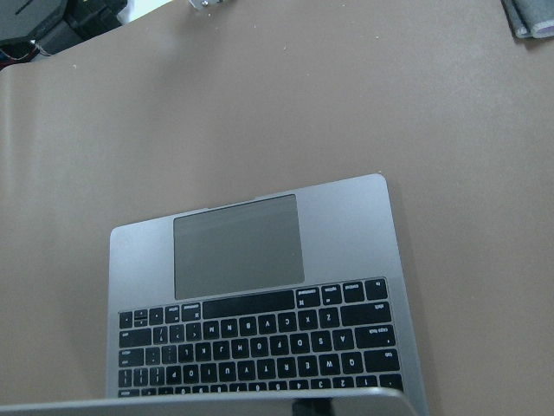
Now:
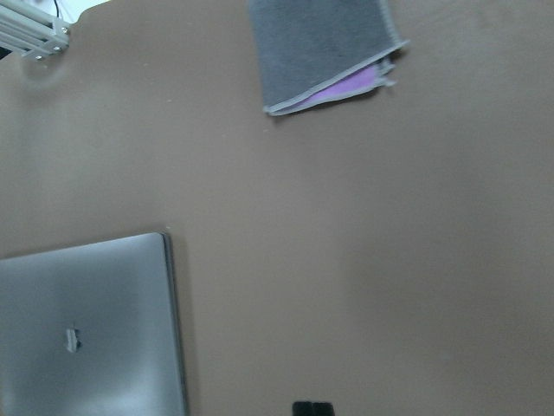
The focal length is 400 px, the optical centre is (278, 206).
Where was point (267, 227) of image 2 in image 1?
[525, 160]
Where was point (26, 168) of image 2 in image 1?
[169, 117]
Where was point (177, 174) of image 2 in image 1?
[390, 109]
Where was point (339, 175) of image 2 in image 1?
out of view
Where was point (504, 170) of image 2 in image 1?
out of view
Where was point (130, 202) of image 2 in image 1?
[318, 144]
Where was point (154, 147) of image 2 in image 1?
[356, 84]
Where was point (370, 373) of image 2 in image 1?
out of view
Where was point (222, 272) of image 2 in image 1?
[460, 216]
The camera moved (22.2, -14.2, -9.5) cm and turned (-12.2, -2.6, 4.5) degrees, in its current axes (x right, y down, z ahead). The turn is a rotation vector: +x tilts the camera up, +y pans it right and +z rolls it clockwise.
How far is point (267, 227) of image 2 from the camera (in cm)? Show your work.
In image 1: (525, 160)
Lens distortion: small
With the camera's turn undone = (525, 160) rotated by (12.2, 2.6, -4.5) degrees = (557, 45)
Parallax in x = 557 - 267 = 290 px
Pixels from centre = 557 - 278 = 279 px
Depth = (focal length * move right - pixels from centre * move ahead) / parallax = (400 * 22.2 - 279 * (-9.5)) / 290 = (8880 - (-2650.5)) / 290 = 11530.5 / 290 = 39.8 cm
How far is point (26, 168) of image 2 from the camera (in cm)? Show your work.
In image 1: (169, 117)
Lens distortion: small
With the camera's turn undone = (169, 117) rotated by (12.2, 2.6, -4.5) degrees = (171, 32)
Parallax in x = 171 - 26 = 145 px
Pixels from centre = 171 - 278 = -107 px
Depth = (focal length * move right - pixels from centre * move ahead) / parallax = (400 * 22.2 - (-107) * (-9.5)) / 145 = (8880 - 1016.5) / 145 = 7863.5 / 145 = 54.2 cm
